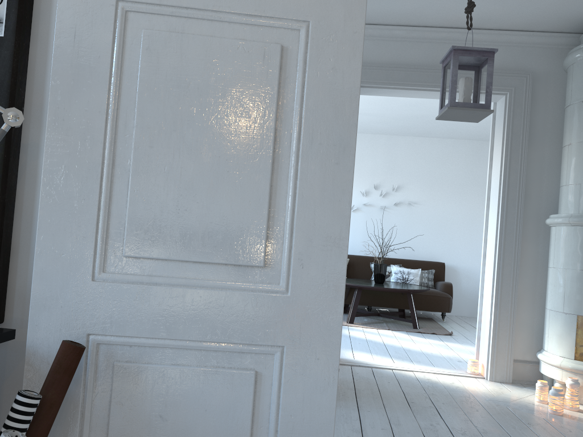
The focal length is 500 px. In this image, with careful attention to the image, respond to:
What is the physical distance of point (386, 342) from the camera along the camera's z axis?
5.33 m

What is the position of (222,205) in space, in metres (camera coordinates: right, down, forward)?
(-0.15, -0.05, 1.09)

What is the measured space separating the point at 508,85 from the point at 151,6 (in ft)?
12.1

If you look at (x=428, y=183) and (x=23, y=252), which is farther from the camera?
(x=428, y=183)

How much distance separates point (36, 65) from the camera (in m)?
1.26

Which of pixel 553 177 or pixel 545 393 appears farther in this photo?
pixel 553 177

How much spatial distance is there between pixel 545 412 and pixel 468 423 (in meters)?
0.71

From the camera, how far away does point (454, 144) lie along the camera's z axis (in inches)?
318

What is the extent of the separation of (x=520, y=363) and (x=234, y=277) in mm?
3667

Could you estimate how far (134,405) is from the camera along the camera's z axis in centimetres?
107

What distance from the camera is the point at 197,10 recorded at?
43.3 inches

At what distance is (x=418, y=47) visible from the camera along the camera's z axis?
420 centimetres

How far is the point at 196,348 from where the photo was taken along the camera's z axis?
109 centimetres

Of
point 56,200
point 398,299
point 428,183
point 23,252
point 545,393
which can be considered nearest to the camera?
point 56,200

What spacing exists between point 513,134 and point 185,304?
12.2ft

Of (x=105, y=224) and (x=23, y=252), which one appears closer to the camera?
(x=105, y=224)

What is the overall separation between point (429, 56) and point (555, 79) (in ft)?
3.37

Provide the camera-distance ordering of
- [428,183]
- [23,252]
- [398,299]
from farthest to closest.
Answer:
[428,183] > [398,299] > [23,252]

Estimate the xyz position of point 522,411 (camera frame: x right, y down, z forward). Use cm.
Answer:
(151, 120, 330)

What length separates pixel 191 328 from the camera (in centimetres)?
108

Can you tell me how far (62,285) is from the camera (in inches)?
41.9

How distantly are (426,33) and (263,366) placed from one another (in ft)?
12.3

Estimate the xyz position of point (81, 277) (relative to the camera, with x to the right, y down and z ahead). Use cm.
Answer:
(-44, 11, 107)
